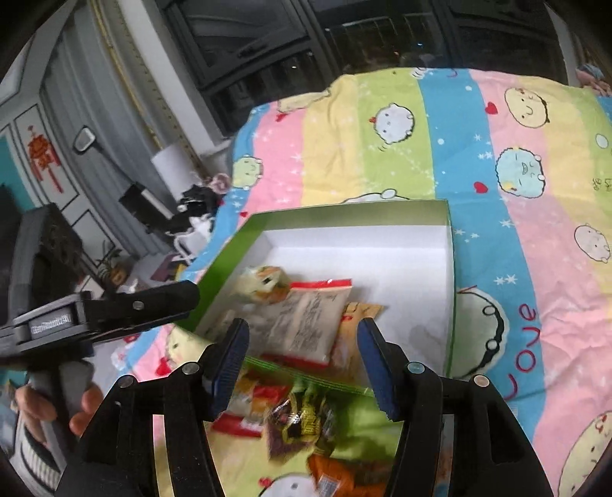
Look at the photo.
distance from camera to pixel (x=264, y=98) ... 96 centimeters
viewer distance to the red-edged packet at (x=306, y=324) ... 20 centimeters
farther object (pixel (x=246, y=329) | pixel (x=136, y=207)) ... pixel (x=136, y=207)
pixel (x=145, y=178) depth value ... 117 centimeters
point-to-point distance pixel (x=145, y=178)–the red-edged packet at (x=306, y=324) ... 151 centimeters
depth at pixel (x=435, y=347) ... 18 centimeters
